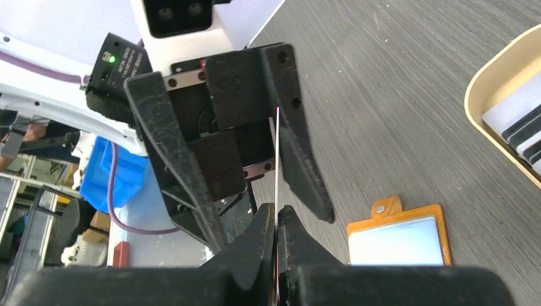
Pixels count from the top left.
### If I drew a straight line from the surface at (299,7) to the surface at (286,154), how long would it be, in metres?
approx. 0.469 metres

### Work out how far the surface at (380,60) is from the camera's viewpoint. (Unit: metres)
approx. 0.425 metres

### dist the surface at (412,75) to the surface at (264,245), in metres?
approx. 0.349 metres

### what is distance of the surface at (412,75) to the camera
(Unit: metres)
approx. 0.381 metres

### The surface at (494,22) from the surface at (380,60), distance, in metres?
approx. 0.127 metres

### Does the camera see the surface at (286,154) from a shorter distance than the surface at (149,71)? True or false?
true

